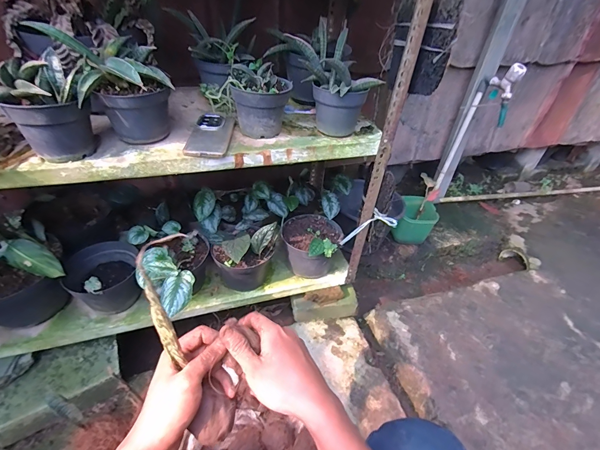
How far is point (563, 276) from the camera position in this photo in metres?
1.256

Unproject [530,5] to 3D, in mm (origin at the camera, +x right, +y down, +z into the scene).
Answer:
(815, -776, 1110)

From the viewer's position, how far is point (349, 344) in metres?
0.965

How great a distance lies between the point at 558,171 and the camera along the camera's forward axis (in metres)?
1.891

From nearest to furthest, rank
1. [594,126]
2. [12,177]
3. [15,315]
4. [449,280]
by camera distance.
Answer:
[12,177] < [15,315] < [449,280] < [594,126]

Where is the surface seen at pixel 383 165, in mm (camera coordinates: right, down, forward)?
(193, -137, 725)

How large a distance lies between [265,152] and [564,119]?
1.661 meters

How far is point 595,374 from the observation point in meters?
0.954

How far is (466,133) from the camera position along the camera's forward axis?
1.268 m

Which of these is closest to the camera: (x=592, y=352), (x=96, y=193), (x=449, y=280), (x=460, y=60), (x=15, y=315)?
(x=15, y=315)

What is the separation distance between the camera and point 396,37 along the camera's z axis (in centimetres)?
62.1

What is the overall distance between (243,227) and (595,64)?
166.9 cm

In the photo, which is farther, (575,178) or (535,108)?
(575,178)

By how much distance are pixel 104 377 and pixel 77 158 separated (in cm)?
55.5

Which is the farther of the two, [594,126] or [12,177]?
[594,126]

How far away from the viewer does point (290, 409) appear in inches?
12.50

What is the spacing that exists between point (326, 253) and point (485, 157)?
1.405 m

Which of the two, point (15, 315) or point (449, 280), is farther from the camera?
point (449, 280)

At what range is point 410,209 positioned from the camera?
1366 millimetres

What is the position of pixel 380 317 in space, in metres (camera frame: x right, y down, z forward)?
(0.278, 0.321, 1.084)

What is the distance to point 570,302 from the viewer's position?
3.787ft

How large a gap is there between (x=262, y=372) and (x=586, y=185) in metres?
2.285

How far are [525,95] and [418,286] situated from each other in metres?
0.966
